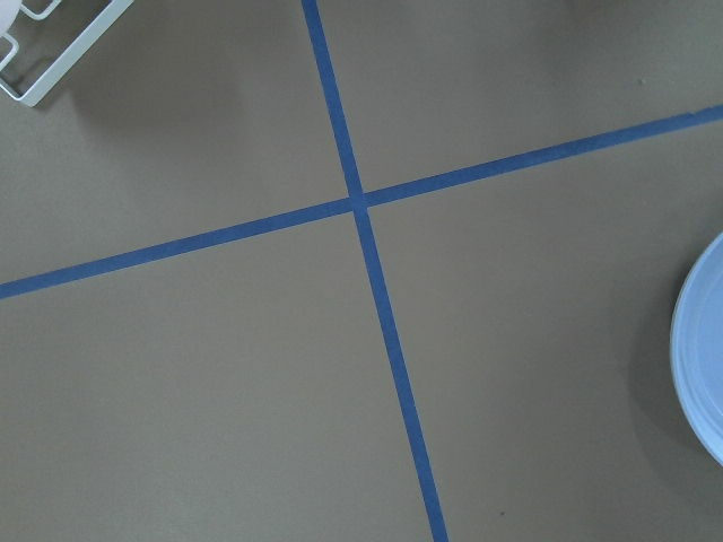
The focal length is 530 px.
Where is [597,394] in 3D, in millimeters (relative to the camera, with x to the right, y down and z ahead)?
(159, 82, 356)

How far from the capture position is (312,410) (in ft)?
1.180

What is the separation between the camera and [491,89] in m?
0.357

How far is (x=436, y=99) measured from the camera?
35.7 centimetres

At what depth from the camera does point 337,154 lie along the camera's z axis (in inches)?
14.13

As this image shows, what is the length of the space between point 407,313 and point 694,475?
224 mm

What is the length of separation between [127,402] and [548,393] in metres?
0.289

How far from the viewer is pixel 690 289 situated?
34.3 centimetres

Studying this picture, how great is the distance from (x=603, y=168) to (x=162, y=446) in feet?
1.169

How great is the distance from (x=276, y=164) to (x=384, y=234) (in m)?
0.088

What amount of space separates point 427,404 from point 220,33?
0.291 metres

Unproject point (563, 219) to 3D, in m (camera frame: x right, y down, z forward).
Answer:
(0.136, -0.037, 0.356)

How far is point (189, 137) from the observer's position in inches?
14.21

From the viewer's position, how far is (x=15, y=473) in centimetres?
36.4

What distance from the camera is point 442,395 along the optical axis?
1.174 ft

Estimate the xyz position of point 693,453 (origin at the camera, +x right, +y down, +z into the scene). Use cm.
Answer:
(22.5, 12.2, 35.5)

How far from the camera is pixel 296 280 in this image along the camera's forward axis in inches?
14.16

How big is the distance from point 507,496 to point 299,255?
0.710 ft
